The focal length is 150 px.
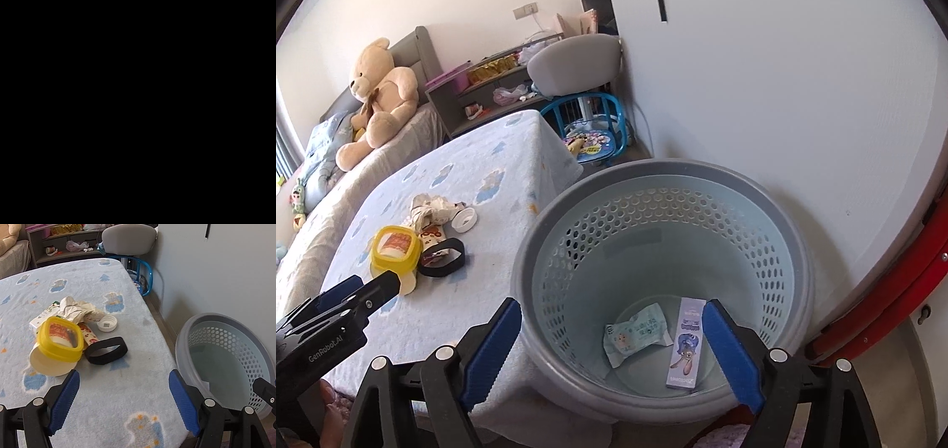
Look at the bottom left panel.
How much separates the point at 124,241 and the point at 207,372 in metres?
0.847

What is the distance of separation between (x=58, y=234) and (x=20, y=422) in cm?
181.6

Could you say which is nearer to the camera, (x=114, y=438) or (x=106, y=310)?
(x=114, y=438)

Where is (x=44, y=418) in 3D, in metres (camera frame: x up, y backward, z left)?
(-0.044, -0.058, 0.049)

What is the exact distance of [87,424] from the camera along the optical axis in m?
0.164

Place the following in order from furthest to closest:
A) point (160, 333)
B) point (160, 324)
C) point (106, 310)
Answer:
point (160, 324) → point (106, 310) → point (160, 333)

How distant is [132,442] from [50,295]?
0.404 m

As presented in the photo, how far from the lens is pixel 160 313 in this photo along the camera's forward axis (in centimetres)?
104.0

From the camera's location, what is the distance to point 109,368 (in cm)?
22.9

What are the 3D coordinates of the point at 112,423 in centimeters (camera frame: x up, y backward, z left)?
(-11.7, -17.0, 3.1)

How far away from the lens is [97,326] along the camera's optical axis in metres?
0.288

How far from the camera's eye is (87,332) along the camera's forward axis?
0.243m

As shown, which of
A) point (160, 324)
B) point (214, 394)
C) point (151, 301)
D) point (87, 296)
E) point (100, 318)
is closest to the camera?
point (100, 318)

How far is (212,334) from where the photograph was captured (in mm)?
359

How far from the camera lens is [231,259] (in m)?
0.380

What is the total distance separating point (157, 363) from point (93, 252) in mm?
1201

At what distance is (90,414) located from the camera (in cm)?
17.5

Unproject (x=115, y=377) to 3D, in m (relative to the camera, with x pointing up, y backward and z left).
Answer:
(-0.065, -0.219, 0.033)

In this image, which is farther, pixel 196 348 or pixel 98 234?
pixel 98 234

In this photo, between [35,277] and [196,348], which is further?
[35,277]

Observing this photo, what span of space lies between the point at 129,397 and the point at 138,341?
10.8cm

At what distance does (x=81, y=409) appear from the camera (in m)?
0.178

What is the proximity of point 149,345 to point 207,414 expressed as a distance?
0.205m
